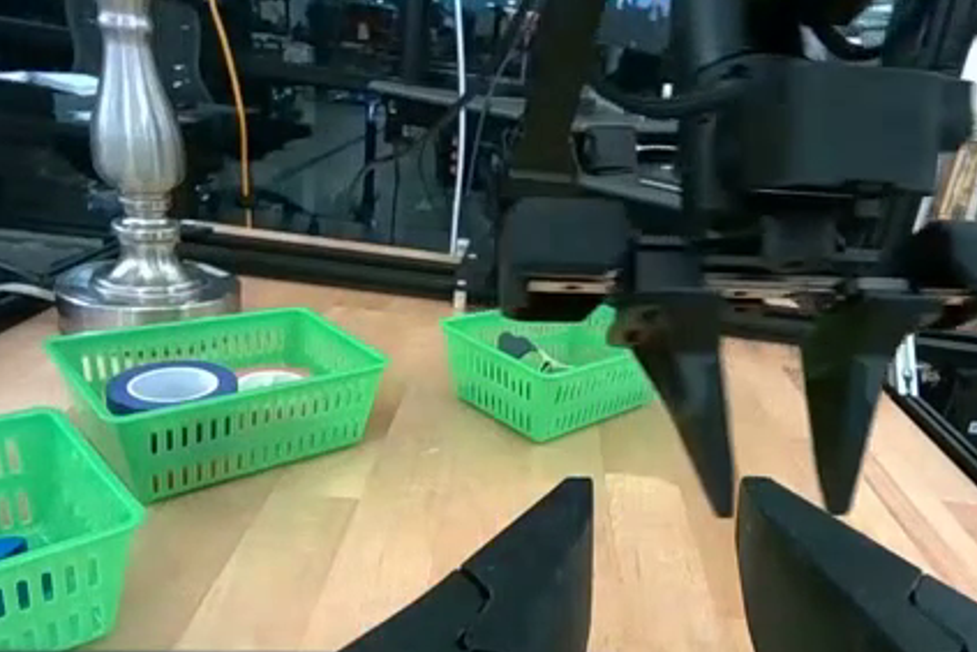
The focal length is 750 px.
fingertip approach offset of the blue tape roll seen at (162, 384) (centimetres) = 28.3
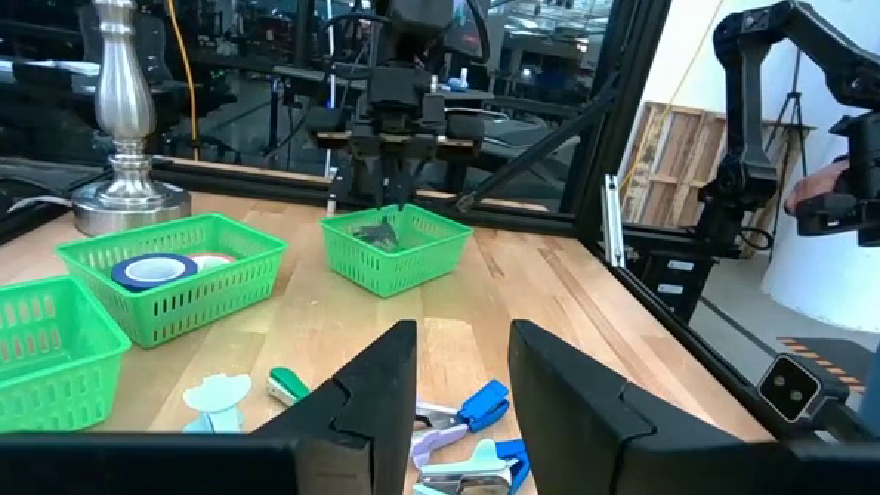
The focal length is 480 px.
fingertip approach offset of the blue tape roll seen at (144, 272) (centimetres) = 27.1
